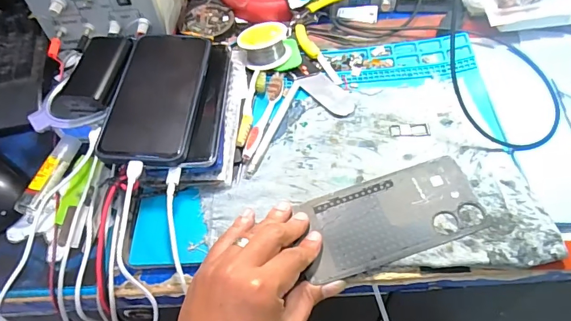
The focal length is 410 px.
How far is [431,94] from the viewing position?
43.4 cm

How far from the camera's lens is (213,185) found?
389 mm

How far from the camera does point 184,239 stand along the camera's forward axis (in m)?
0.364

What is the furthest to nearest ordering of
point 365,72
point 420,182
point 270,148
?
1. point 365,72
2. point 270,148
3. point 420,182

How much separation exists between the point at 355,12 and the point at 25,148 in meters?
0.413

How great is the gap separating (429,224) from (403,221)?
0.022 m

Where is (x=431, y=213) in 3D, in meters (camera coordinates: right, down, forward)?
(0.127, 0.046, 0.358)

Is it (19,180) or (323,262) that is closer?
(323,262)

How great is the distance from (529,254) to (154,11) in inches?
17.71

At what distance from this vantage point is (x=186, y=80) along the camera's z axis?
0.412 metres

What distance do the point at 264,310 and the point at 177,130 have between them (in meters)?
0.184

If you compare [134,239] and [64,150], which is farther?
[64,150]

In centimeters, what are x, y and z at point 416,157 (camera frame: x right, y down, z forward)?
(12.6, -0.2, 39.3)

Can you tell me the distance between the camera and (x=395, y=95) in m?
0.437

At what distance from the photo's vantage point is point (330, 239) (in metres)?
0.353

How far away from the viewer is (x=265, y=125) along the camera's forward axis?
0.425 m

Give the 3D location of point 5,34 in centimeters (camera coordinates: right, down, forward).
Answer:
(-34.2, -15.4, 50.3)

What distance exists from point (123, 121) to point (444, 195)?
0.300 m

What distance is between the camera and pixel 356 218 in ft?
1.189

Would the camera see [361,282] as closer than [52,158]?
Yes

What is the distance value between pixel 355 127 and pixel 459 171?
4.24 inches

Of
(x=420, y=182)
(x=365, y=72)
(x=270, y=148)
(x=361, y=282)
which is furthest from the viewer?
(x=365, y=72)

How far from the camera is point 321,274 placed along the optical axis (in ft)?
1.104
